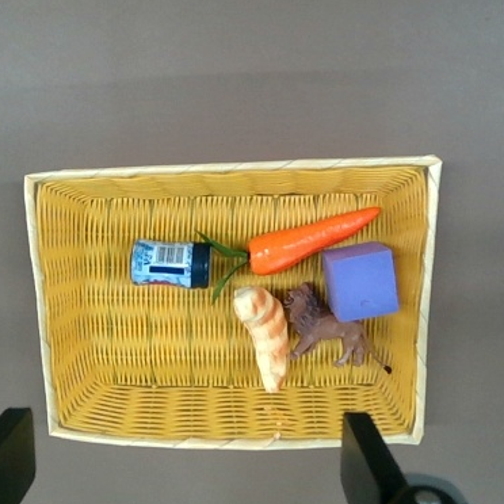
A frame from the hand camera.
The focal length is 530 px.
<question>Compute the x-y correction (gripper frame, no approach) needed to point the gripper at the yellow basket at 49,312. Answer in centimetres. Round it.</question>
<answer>Shift 17 centimetres left and 6 centimetres down.</answer>
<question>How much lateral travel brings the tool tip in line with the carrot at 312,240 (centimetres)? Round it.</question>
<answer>10 centimetres right, approximately.</answer>
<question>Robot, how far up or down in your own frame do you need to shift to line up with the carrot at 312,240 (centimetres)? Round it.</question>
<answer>Offset is 1 centimetre up.</answer>
